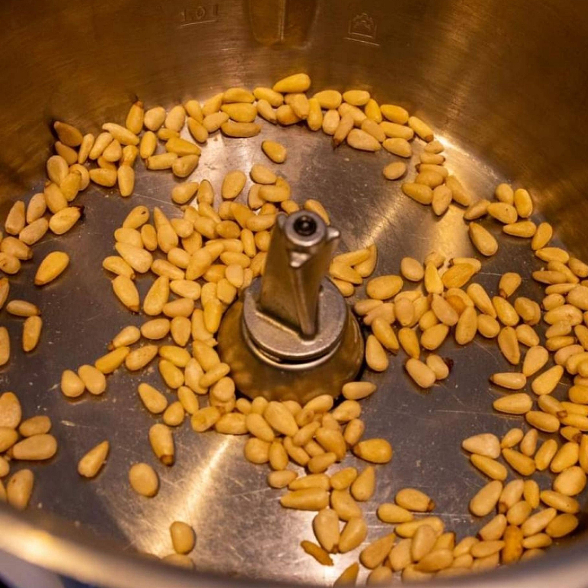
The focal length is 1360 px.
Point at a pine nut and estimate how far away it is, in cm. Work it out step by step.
Pixel: (35, 448)
Edges: (10, 453), (57, 443)
Apparent span = sqrt((57 - 10)^2 + (453 - 443)^2) = 48 px
Physical span: about 1.2 cm
Distance = focal length * physical span / apparent span = 1360 * 1.2 / 48 = 34.0 cm
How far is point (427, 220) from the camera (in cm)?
39.5
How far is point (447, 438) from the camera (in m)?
0.360
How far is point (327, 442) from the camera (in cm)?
34.5
